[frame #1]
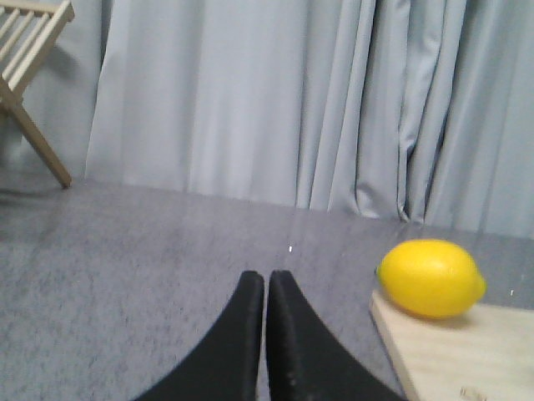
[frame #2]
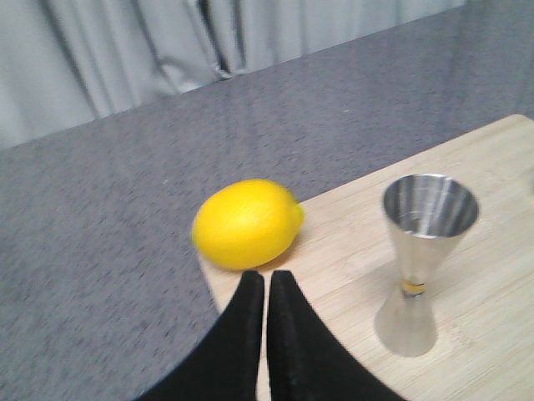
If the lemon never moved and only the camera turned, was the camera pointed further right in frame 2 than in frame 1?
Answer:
Yes.
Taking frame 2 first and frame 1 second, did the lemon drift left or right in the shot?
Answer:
Right.
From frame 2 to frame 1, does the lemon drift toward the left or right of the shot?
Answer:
Right.
